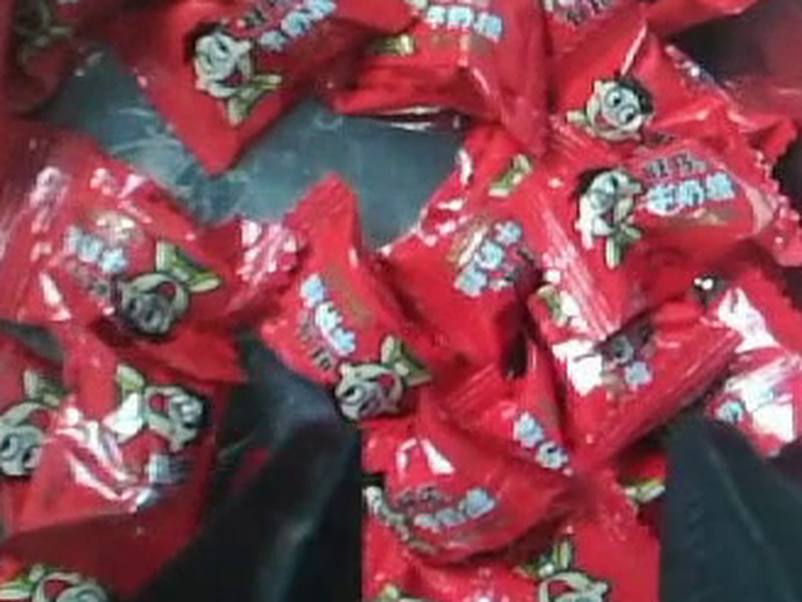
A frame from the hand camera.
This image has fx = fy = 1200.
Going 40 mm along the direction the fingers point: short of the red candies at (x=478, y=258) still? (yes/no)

Yes

